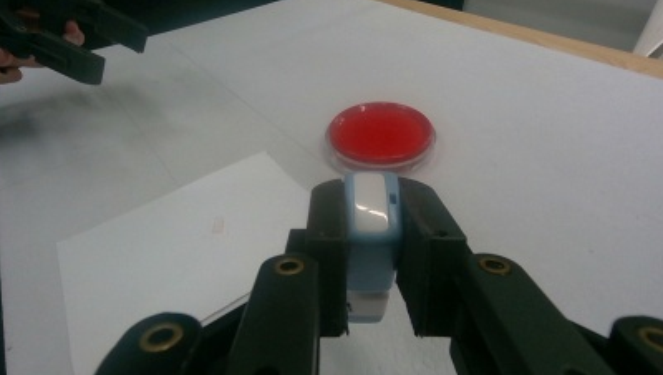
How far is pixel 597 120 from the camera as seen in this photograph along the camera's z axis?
0.279m

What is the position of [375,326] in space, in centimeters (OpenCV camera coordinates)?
(2.1, 6.6, 17.0)

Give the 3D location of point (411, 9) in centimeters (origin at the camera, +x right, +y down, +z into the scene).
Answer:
(12.5, -27.6, 55.4)

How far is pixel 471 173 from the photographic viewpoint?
245mm

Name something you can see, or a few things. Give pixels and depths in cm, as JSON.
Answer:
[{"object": "red dish", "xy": [382, 135], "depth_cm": 26.4}]

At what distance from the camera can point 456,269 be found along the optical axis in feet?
0.241

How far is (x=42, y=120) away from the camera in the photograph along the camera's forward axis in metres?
0.340

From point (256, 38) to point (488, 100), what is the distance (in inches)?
11.67

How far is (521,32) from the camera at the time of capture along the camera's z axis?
470 millimetres

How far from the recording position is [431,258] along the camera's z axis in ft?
0.240

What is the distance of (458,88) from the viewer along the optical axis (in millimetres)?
332

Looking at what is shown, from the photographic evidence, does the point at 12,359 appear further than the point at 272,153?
No

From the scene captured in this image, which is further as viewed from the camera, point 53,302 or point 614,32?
point 614,32

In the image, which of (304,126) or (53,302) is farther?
(304,126)

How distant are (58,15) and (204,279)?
26.3cm

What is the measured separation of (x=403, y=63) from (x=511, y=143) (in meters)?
0.159

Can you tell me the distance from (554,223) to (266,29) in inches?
16.59

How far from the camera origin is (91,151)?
0.297m
